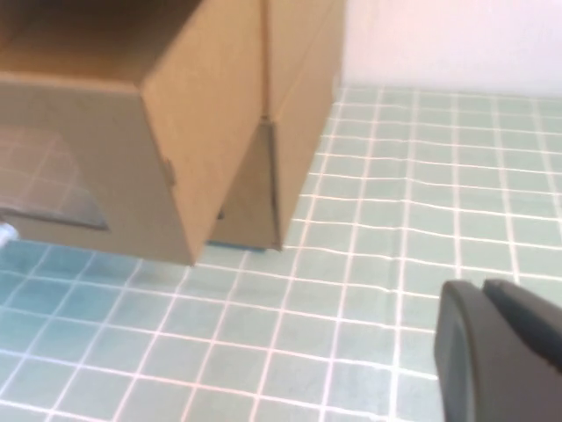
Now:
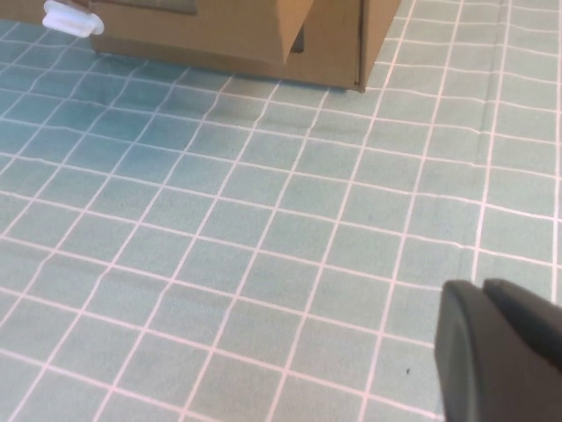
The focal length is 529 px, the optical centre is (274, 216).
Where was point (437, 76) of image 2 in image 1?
[348, 233]
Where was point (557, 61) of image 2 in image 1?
[454, 215]
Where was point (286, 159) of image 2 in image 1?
[207, 327]
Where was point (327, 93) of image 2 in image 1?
[247, 253]
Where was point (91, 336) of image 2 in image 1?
out of view
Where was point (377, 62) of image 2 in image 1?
[293, 220]
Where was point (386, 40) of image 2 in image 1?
[301, 196]
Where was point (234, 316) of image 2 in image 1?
out of view
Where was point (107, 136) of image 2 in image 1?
[25, 310]
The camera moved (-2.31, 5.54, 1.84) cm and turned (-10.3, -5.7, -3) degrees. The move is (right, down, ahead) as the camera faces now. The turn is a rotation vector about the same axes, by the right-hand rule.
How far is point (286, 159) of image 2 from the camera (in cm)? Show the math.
In image 1: (207, 327)
Lens distortion: small
Without the rotation = (207, 327) rotated by (10.3, 5.7, 3) degrees = (258, 228)
Parallax in y = 228 − 159 = 69 px
Pixels from centre = 228 − 216 = 12 px
Depth = (focal length × move down − pixels from centre × move ahead) ÷ parallax = (529 × 5.54 − 12 × 1.84) ÷ 69 = (2930.66 − 22.08) ÷ 69 = 2908.58 ÷ 69 = 42.2 cm
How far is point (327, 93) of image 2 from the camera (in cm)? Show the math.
In image 1: (247, 253)
Lens distortion: small
Without the rotation = (247, 253) rotated by (10.3, 5.7, 3) degrees = (300, 157)
Parallax in y = 157 − 93 = 64 px
Pixels from centre = 157 − 216 = -59 px
Depth = (focal length × move down − pixels from centre × move ahead) ÷ parallax = (529 × 5.54 − (-59) × 1.84) ÷ 64 = (2930.66 − (-108.56)) ÷ 64 = 3039.22 ÷ 64 = 47.5 cm
